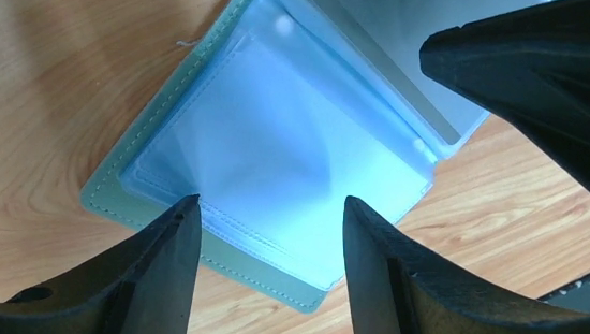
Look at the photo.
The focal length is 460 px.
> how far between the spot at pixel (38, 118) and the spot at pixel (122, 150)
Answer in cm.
2.4
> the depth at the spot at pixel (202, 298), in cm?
17.9
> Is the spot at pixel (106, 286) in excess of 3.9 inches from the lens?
No
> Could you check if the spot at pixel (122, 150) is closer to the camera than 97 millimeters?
No
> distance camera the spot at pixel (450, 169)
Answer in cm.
19.2
